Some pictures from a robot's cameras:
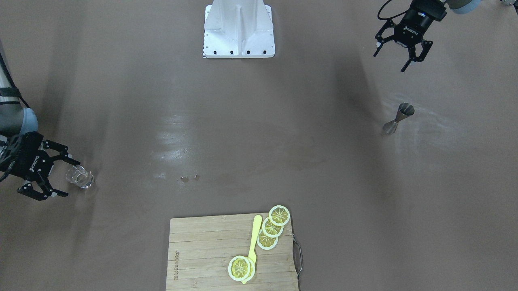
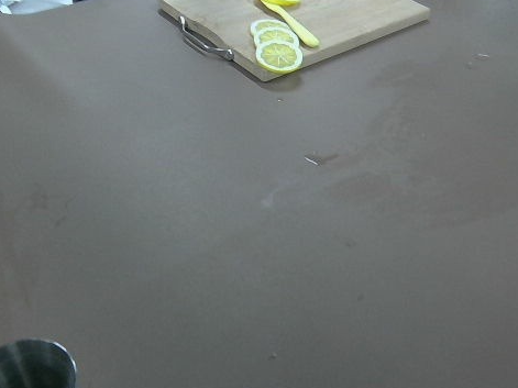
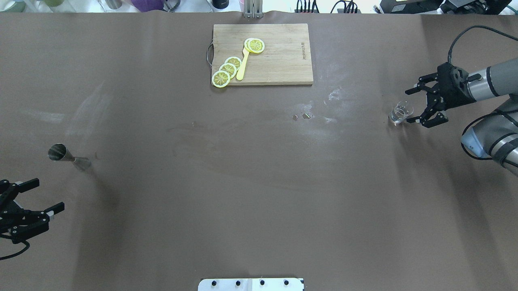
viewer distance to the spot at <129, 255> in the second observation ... 41.6 cm.
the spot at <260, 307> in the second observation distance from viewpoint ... 38.9 cm.
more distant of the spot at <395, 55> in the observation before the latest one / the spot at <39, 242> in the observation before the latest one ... The spot at <395, 55> in the observation before the latest one.
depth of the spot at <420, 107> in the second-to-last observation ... 59.9 cm.
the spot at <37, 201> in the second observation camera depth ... 45.2 cm.
